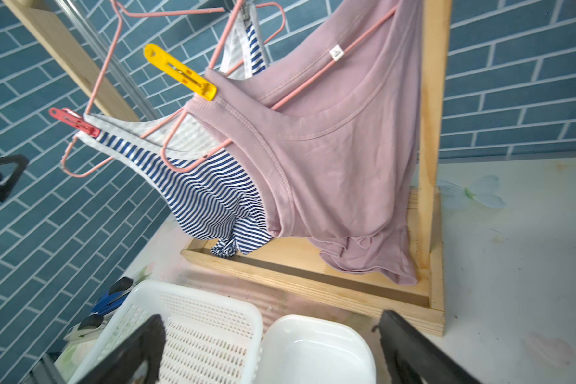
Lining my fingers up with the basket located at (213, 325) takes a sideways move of 11.3 cm left.
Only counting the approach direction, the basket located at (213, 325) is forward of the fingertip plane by 22.9 cm.
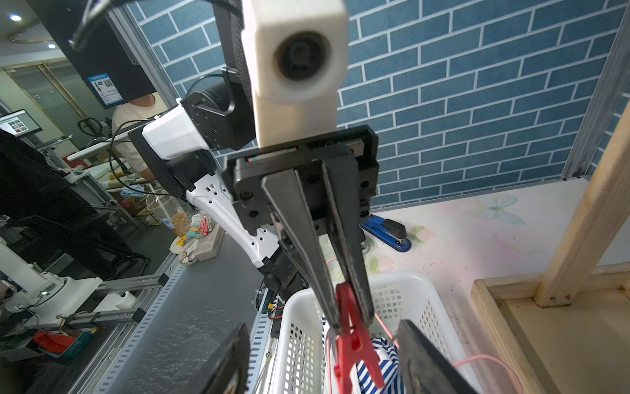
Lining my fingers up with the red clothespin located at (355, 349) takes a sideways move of 1.9 cm right.
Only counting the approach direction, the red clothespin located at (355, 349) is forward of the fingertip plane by 1.0 cm.
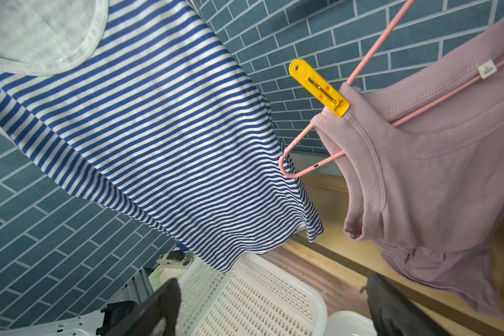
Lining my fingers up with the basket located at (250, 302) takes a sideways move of 4.8 cm left.
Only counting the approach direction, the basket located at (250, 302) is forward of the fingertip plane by 22.5 cm.
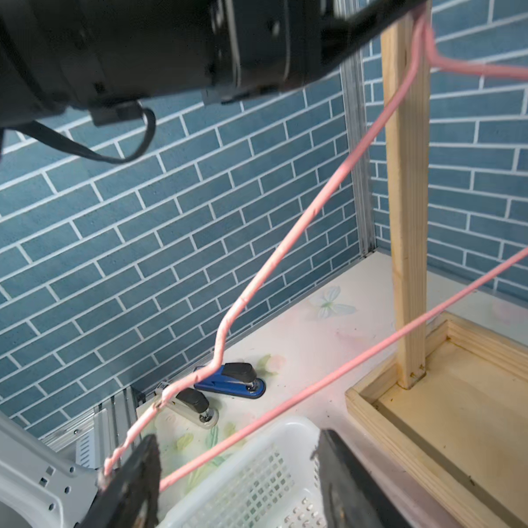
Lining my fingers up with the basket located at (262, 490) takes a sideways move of 3.7 cm right.
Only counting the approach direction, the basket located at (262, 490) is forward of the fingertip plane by 17.0 cm.
